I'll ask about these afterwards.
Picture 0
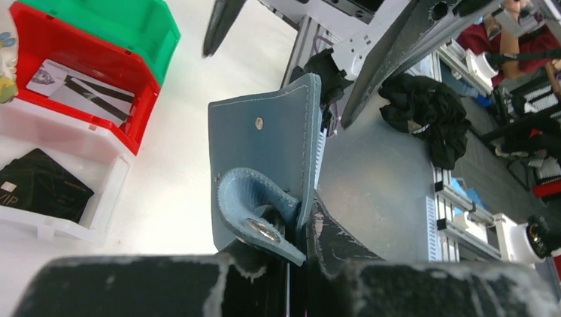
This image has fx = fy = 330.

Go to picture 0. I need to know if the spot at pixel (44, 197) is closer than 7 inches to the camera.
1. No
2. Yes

1

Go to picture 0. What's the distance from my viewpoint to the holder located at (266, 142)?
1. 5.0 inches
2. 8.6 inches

1

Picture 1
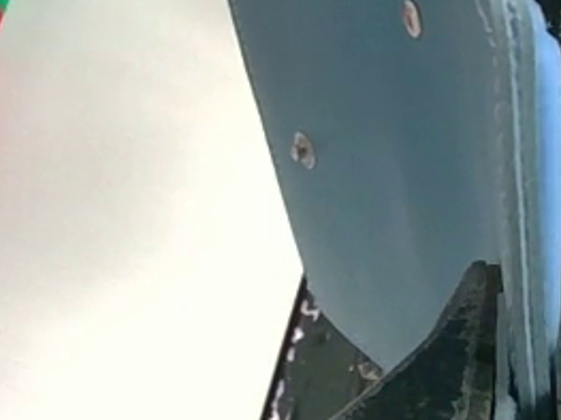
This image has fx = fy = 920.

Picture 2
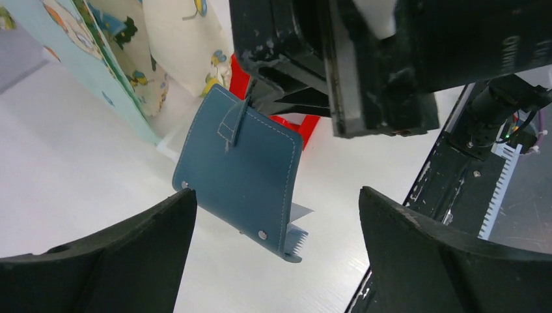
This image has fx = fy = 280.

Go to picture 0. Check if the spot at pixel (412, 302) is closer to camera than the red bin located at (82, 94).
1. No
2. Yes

2

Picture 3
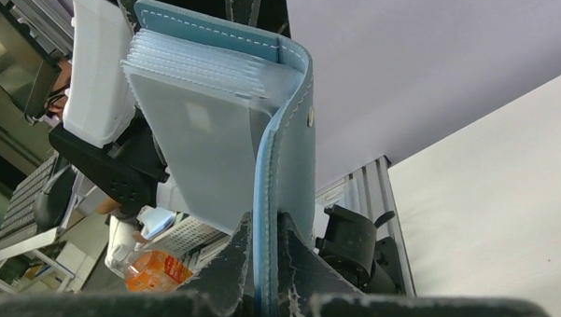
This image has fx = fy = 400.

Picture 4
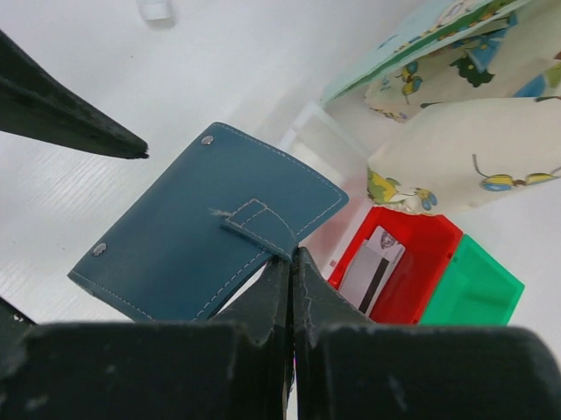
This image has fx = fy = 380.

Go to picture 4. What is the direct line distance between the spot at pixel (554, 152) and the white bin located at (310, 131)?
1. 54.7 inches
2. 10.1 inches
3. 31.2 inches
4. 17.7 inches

2

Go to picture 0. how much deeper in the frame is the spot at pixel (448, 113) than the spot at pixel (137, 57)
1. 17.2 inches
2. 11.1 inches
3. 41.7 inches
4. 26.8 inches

1

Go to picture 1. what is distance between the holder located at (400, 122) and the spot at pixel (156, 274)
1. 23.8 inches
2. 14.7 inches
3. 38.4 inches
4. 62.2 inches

2

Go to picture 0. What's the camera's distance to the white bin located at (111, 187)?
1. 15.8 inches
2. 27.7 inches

1

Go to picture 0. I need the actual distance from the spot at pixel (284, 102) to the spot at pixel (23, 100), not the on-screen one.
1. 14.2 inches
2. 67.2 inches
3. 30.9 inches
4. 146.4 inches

1

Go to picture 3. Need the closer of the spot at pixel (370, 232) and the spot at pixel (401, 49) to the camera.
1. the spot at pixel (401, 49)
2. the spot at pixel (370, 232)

2

